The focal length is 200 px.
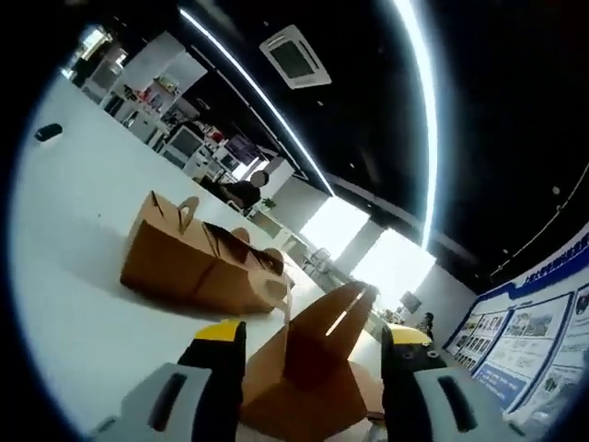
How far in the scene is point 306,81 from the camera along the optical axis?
6.218 ft

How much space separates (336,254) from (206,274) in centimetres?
486.7

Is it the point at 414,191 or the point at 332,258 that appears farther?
the point at 332,258

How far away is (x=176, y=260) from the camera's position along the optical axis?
17.1 cm

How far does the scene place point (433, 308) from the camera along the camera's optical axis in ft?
11.51

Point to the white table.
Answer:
[73, 276]

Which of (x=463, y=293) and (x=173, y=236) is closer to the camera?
(x=173, y=236)

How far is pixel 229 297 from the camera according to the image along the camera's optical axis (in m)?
0.25

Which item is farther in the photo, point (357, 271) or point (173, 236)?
point (357, 271)

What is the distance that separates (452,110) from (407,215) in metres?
2.83

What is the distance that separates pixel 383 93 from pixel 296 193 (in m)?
4.42

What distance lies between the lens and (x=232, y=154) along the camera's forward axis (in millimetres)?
2842

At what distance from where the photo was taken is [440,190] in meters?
2.36

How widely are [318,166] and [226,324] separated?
4973 millimetres

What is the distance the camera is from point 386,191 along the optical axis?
12.029 feet

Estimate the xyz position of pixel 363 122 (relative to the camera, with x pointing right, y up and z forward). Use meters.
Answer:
(0.787, 1.627, 2.394)

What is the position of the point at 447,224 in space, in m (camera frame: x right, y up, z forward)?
(2.518, 0.207, 2.865)

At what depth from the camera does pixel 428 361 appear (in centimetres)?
5.8
